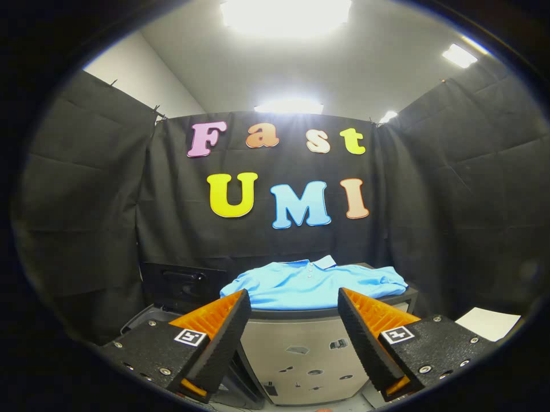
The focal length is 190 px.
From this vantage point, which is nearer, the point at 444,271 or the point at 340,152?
the point at 444,271

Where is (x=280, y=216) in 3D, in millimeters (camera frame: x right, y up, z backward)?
(32, -69, -1123)

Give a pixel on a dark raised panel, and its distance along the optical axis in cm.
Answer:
(183, 282), 54.4 cm

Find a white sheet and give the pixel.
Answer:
[487,323]

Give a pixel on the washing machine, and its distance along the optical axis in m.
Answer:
(303, 348), 0.274 m

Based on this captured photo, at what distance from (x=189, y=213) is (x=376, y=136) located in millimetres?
1457

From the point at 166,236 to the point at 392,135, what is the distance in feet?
5.35

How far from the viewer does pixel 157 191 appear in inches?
40.30

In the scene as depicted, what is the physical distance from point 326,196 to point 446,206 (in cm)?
71.1

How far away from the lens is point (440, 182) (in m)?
0.67

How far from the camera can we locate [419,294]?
0.69 metres

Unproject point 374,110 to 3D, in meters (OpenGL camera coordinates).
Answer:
(1.533, 1.812, -2.328)

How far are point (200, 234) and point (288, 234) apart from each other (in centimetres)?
53.2

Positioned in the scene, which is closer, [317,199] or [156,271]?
[156,271]

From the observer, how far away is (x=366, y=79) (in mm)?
1688

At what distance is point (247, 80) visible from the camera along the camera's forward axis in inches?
74.46

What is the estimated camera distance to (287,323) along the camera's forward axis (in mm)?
278

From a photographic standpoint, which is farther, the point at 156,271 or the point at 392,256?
the point at 392,256

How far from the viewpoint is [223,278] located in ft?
1.76

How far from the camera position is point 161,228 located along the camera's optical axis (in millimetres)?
988
